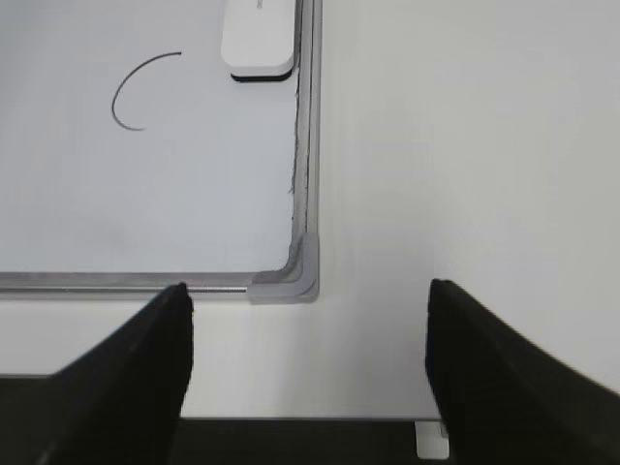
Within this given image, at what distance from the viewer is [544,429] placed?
0.06m

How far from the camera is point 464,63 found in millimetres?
428

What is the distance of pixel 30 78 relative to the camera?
1.436 ft

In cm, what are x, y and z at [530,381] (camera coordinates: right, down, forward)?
(3.4, 2.6, 7.5)

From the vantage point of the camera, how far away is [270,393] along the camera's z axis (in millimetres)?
305

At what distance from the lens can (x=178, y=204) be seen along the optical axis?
1.207 feet

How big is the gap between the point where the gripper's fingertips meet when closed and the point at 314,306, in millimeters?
213

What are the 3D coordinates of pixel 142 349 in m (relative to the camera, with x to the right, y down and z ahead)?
(-0.031, 0.025, 0.088)

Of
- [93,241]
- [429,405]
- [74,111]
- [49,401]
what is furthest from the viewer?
[74,111]

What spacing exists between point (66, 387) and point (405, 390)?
0.853 feet

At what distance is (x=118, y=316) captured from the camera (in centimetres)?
33.4

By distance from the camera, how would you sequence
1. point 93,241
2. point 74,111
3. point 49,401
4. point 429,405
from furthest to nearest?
point 74,111 → point 93,241 → point 429,405 → point 49,401

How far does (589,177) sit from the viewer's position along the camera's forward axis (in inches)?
14.42

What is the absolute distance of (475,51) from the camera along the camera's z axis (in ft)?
1.42

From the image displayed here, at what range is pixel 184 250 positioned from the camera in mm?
349

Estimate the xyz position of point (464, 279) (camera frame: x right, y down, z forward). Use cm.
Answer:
(10.7, 4.5, 33.4)

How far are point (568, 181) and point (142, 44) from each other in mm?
389

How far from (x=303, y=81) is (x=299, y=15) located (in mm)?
77

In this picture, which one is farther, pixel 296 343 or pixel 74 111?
pixel 74 111

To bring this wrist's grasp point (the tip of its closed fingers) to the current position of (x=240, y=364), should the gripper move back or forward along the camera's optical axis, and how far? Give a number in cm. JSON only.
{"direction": "forward", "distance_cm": 19.3}

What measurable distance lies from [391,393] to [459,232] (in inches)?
4.97

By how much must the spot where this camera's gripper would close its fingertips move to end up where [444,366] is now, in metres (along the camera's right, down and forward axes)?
(0.030, 0.008, -0.015)

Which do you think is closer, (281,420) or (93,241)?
(281,420)

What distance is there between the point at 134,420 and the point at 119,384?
0.036ft

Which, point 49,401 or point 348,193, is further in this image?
point 348,193

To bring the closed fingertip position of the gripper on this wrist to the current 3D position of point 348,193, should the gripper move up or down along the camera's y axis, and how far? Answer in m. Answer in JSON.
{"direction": "up", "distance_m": 0.042}

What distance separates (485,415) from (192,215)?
1.003ft
